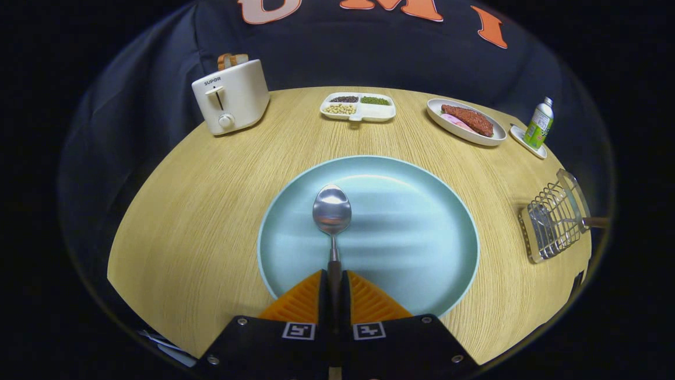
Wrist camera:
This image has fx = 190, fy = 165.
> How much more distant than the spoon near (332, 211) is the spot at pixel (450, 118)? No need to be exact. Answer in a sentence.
From the camera, the spot at pixel (450, 118) is more distant than the spoon near (332, 211) by 0.15 m.
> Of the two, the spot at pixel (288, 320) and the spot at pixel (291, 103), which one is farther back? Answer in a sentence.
Of the spot at pixel (288, 320) and the spot at pixel (291, 103), the camera is farther from the spot at pixel (291, 103).
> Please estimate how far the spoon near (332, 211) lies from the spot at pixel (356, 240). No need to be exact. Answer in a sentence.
Between the spoon near (332, 211) and the spot at pixel (356, 240), the distance is 0.04 m.
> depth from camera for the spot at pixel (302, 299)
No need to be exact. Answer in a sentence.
The estimated depth of the spot at pixel (302, 299) from the camera is 0.09 m.
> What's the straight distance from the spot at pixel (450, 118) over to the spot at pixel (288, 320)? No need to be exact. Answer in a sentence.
From the spot at pixel (450, 118) to the spot at pixel (288, 320) it is 0.44 m.
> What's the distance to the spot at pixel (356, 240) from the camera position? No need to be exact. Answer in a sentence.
The range from the camera to the spot at pixel (356, 240) is 0.17 m.
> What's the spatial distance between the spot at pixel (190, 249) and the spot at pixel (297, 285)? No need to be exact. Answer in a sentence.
The spot at pixel (190, 249) and the spot at pixel (297, 285) sit about 0.15 m from each other.
